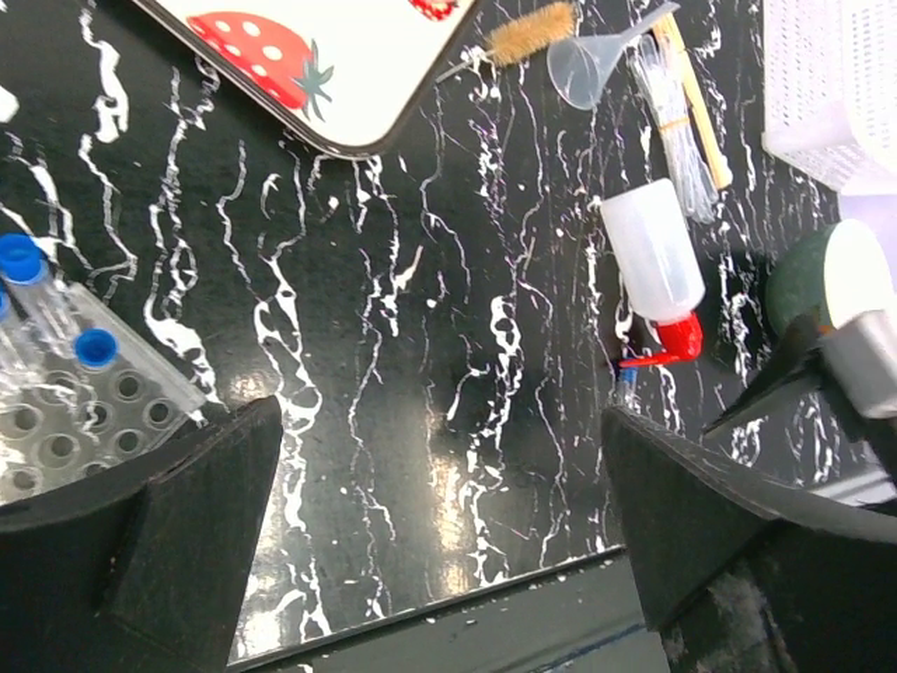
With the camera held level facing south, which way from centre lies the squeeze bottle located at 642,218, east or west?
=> west
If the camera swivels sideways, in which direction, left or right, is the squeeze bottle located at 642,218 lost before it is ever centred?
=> left
